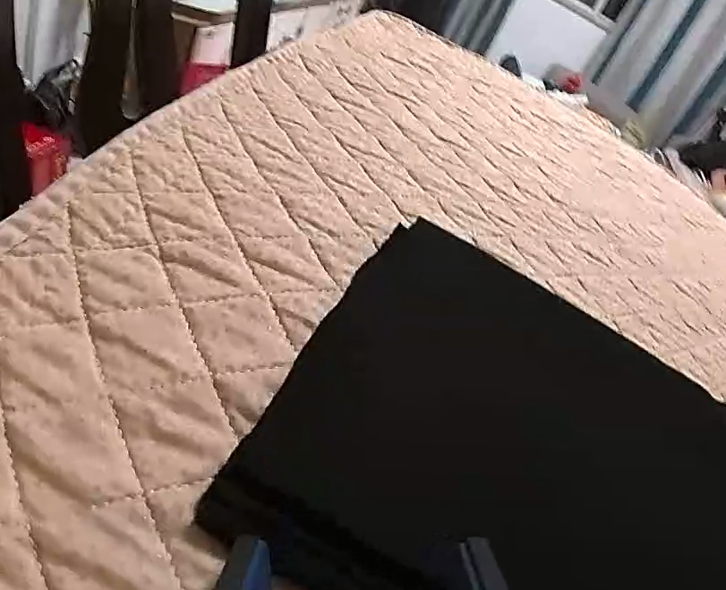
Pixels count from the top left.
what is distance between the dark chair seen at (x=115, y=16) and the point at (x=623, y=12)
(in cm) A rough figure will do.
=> 433 cm
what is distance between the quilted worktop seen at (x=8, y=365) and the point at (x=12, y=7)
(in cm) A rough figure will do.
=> 37 cm
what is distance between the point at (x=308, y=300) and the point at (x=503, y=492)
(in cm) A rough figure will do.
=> 9 cm
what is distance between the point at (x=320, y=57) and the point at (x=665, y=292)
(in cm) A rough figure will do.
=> 30 cm
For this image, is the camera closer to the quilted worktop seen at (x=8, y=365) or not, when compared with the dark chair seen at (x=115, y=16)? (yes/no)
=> Yes
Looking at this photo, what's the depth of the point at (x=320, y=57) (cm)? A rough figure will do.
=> 40 cm
